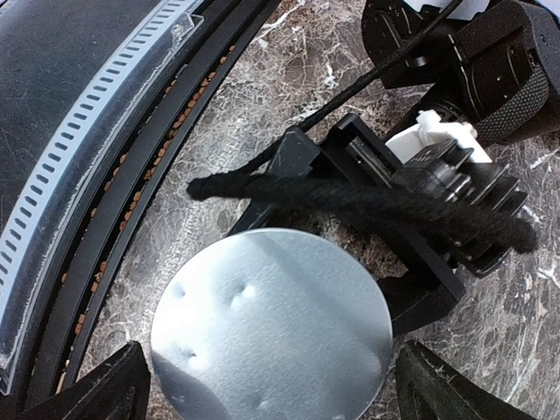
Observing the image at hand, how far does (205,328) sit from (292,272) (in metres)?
0.034

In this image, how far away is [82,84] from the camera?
234mm

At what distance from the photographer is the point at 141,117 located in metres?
0.227

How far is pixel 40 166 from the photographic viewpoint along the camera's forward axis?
20.9cm

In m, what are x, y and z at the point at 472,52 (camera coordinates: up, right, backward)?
(0.082, 0.105, -0.117)

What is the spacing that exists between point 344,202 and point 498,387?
26.5 cm

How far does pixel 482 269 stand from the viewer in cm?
6.1

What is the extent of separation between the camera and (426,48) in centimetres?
14.6

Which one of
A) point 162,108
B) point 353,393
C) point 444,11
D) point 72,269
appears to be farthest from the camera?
point 162,108

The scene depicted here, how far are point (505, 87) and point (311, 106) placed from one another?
0.515 ft

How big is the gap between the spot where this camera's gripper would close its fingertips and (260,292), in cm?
2.6

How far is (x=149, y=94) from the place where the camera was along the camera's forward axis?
0.763ft

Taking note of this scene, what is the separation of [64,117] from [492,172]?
0.307 m

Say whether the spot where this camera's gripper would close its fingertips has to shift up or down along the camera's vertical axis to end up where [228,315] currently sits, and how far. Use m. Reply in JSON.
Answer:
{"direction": "up", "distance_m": 0.018}

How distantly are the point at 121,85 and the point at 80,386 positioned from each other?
25.3cm

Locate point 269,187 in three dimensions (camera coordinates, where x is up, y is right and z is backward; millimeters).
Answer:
(5, 0, -67)

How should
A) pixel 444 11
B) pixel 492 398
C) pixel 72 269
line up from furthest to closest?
pixel 72 269
pixel 444 11
pixel 492 398

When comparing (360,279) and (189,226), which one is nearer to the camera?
(360,279)

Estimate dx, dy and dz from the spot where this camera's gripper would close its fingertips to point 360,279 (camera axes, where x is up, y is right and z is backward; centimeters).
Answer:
(2.8, 3.1, -0.6)

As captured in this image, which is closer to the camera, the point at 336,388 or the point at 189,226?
the point at 336,388

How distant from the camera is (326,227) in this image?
209 mm

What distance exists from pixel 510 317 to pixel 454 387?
213 millimetres

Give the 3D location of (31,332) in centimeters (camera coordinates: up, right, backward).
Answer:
(-9.7, -19.2, -17.2)

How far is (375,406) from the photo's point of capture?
6.84 inches

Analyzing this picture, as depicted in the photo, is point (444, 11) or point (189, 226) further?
point (189, 226)

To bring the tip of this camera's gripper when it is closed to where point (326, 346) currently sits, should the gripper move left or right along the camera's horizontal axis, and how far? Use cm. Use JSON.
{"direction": "right", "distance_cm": 1.8}

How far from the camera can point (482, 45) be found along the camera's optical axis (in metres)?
0.109
